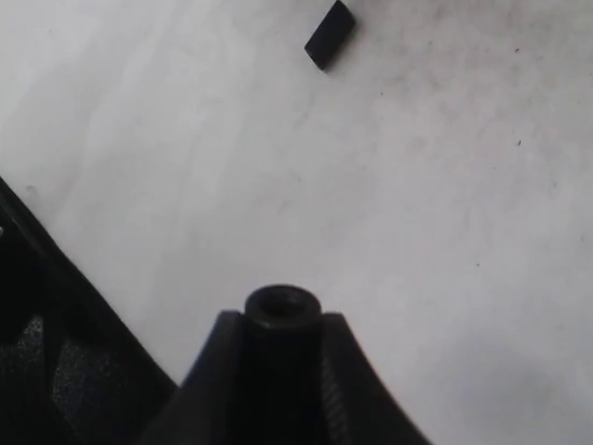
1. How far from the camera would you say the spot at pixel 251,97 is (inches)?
I'd say 13.5 in.
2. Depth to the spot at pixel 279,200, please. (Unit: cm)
32.7 cm or so.
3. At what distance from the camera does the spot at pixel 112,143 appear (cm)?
Somewhere near 39.7 cm.
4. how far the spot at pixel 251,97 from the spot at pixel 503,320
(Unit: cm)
My estimate is 19.8 cm.
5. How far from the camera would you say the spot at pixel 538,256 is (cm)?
The depth is 26.6 cm.
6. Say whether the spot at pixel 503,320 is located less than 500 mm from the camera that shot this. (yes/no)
Yes
